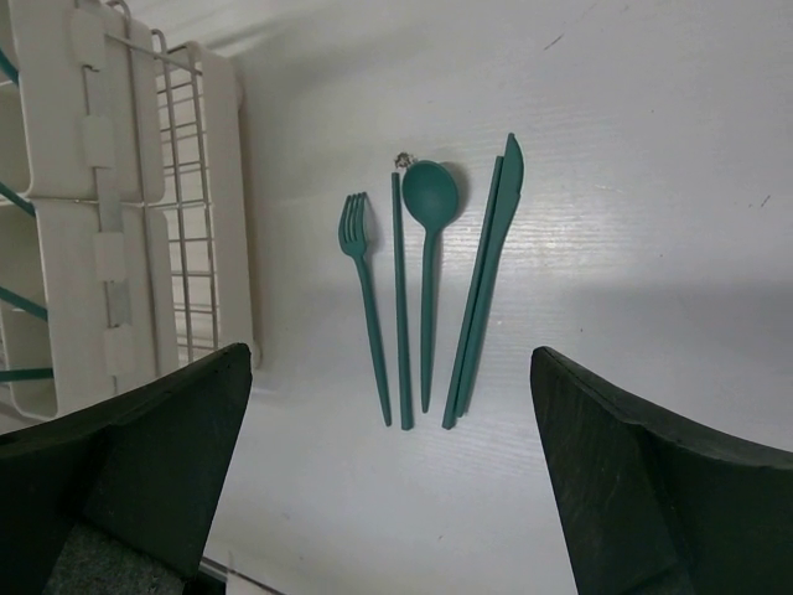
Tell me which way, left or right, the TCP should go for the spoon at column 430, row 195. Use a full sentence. For alignment with the spoon at column 430, row 195, the direction of travel is right.
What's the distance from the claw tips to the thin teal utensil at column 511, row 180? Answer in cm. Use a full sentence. From the fingertips, the distance to the thin teal utensil at column 511, row 180 comes to 19.1 cm.
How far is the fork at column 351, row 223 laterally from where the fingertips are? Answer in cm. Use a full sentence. To be in line with the fork at column 351, row 223, the fingertips should slide 3.7 cm left.
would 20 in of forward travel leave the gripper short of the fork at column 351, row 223 No
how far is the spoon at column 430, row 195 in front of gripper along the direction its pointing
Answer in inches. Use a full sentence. Only counting the approach direction, the spoon at column 430, row 195 is forward of the fingertip plane by 6.9 in.
